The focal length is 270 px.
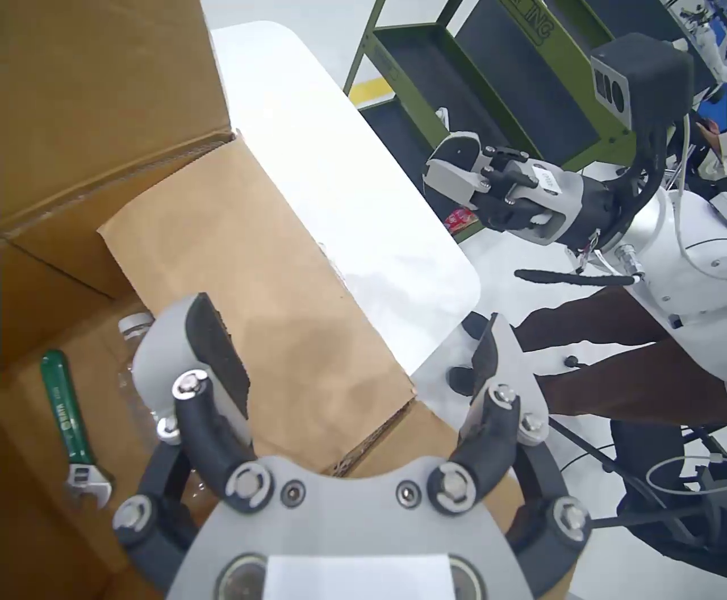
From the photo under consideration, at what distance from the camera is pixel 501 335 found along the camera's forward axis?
0.346 ft

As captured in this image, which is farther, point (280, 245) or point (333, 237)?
point (333, 237)

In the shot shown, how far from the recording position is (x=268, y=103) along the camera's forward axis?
1.289ft

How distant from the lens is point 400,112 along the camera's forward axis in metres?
1.146

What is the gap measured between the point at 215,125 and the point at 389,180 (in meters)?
0.308

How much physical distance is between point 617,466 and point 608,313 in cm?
53.4

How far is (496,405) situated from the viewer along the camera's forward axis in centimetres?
7.6

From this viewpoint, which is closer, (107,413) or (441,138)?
(107,413)

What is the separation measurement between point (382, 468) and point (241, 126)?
1.450 feet

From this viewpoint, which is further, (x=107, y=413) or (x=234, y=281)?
(x=107, y=413)

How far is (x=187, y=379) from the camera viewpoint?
7.7 cm

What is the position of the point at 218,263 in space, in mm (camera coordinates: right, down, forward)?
(-95, -27, 188)

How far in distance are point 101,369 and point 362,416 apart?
26.9 cm

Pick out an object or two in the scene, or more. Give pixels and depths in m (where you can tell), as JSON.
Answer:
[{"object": "green-handled wrench", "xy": [67, 418], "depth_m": 0.233}, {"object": "clear plastic bottle", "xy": [130, 331]}, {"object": "green metal rack", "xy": [481, 73]}]

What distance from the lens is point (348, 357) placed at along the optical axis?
19.6 centimetres

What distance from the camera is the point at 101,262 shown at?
0.212 m

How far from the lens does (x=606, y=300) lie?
69.6cm

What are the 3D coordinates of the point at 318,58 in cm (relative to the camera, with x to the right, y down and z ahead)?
(-17.2, -118.6, 126.5)
